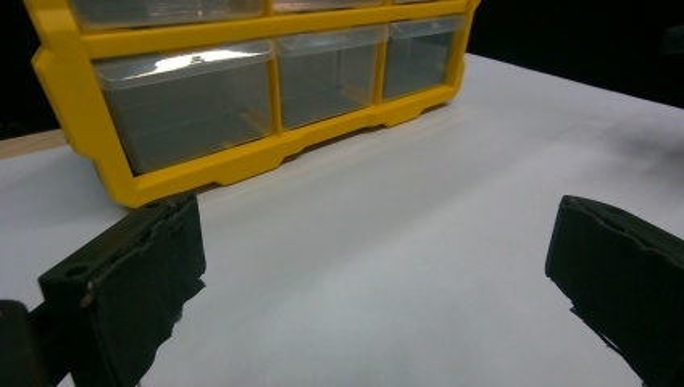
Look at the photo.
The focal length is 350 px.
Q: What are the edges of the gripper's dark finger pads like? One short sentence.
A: They look ragged and torn in places.
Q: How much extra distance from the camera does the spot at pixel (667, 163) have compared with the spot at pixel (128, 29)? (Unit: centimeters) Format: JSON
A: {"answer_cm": 14.2}
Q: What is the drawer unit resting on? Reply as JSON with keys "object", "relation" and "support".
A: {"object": "drawer unit", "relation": "on", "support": "white surface"}
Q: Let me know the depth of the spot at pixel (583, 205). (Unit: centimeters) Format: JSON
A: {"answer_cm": 7.9}
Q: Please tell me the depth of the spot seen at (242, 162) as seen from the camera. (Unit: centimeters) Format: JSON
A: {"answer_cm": 28.8}
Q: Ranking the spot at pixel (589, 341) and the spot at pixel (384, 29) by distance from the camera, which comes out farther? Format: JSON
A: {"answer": "spot at pixel (384, 29)"}
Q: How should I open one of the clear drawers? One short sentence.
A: Grip the lip at the top of the drawer's front and pull it gently straight out.
